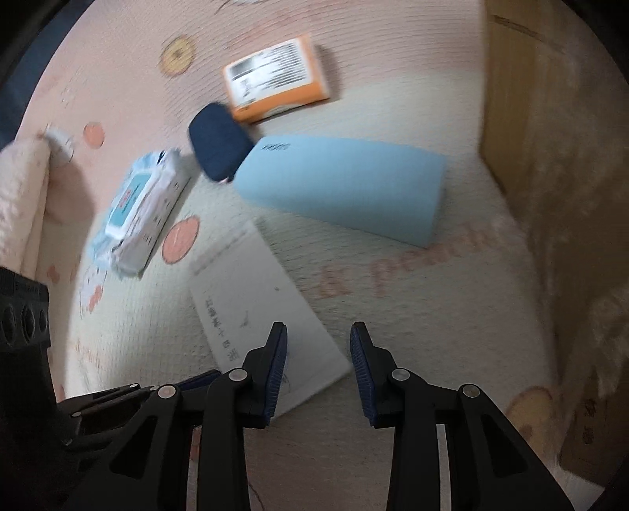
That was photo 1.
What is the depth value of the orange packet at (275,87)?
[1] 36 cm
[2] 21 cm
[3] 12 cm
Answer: [2]
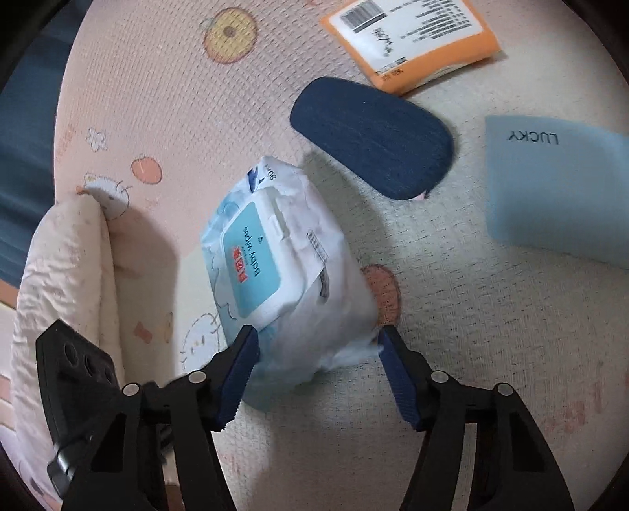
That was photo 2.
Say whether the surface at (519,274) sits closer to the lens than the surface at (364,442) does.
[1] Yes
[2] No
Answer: [1]
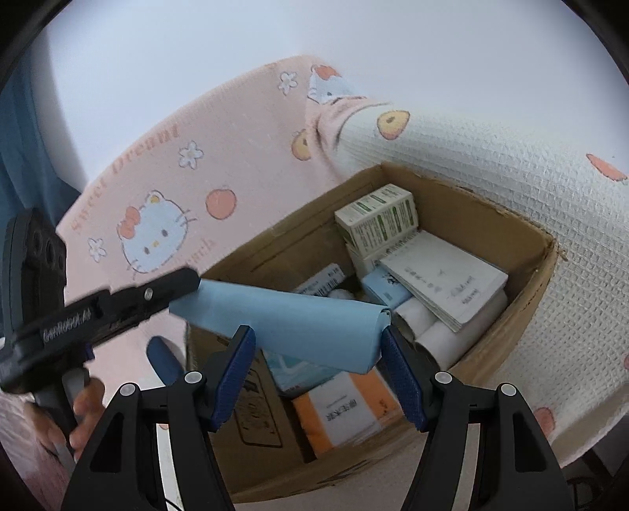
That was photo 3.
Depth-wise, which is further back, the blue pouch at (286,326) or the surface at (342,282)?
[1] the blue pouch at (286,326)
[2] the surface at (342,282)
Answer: [2]
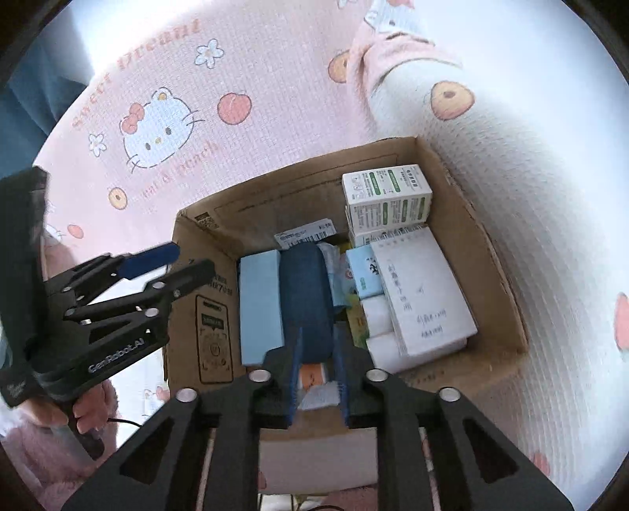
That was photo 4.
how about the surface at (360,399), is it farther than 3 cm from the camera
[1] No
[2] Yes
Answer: [2]
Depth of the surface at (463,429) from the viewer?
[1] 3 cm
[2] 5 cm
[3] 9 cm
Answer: [2]
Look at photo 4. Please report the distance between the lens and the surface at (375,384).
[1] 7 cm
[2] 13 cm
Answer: [1]
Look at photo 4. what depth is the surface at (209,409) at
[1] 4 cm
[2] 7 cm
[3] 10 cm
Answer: [2]
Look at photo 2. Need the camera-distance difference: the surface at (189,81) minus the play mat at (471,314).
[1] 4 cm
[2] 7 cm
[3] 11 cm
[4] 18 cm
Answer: [2]
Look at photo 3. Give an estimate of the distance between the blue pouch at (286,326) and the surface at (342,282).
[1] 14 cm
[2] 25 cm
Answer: [2]
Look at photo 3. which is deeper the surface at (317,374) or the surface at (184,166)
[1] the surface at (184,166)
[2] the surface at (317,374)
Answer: [1]
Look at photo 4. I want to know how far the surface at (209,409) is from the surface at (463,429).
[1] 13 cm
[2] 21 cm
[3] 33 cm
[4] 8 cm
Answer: [4]
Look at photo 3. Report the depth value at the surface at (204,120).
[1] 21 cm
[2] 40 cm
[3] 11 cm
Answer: [2]
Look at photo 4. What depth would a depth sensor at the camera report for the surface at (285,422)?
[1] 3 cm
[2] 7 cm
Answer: [2]
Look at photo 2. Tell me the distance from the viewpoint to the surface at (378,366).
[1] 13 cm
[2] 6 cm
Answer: [1]
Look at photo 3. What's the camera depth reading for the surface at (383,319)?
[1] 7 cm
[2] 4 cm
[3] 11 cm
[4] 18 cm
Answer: [3]
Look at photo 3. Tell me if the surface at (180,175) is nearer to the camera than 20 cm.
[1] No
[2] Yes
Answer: [1]
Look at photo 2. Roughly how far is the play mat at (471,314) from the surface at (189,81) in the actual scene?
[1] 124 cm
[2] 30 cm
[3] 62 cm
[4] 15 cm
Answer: [2]
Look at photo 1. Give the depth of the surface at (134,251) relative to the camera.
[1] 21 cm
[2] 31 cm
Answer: [1]
